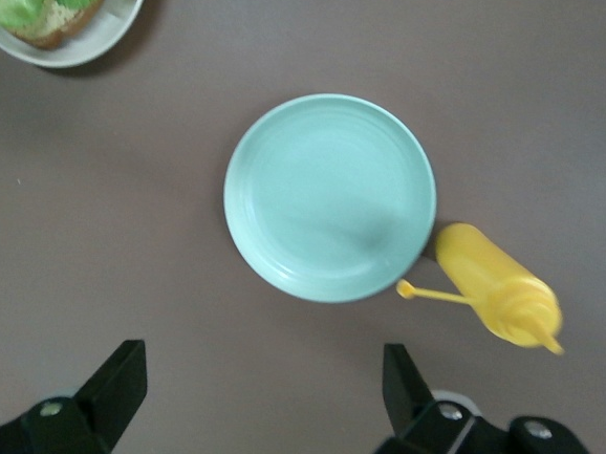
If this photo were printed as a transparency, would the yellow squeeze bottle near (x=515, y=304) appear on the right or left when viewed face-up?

right

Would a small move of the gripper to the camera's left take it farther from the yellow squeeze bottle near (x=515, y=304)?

yes

